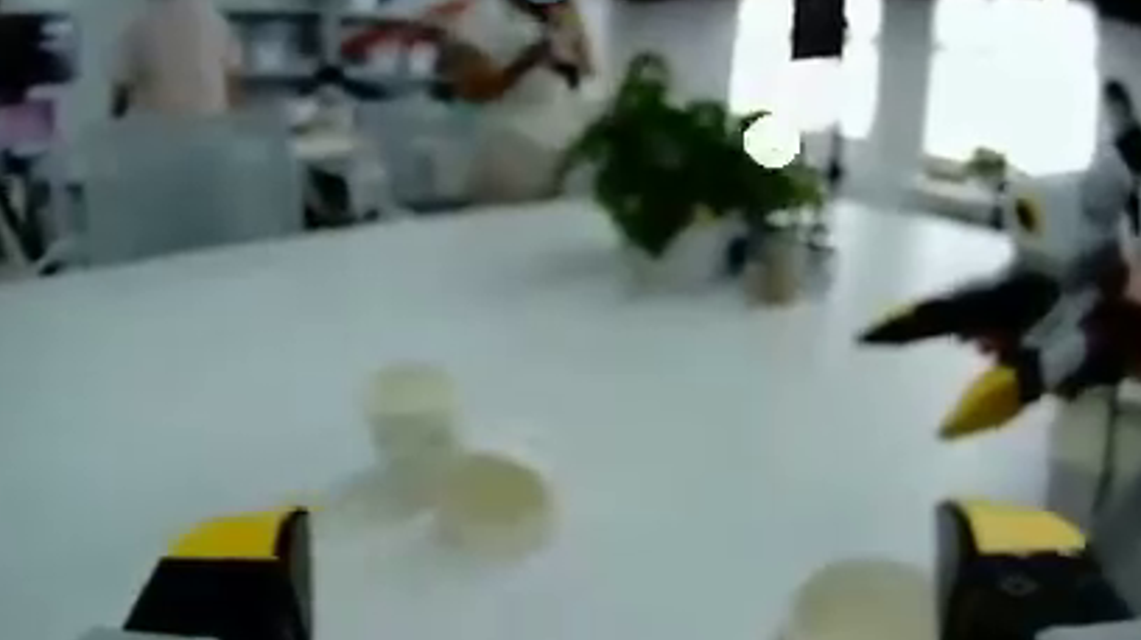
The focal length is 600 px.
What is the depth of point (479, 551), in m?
0.329
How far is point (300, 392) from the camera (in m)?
0.488
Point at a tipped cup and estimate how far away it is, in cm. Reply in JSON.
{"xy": [493, 498], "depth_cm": 32.6}
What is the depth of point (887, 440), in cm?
47.5
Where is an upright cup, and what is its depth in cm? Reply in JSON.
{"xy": [409, 415], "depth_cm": 34.1}
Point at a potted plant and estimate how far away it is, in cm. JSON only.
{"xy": [683, 163], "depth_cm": 79.2}
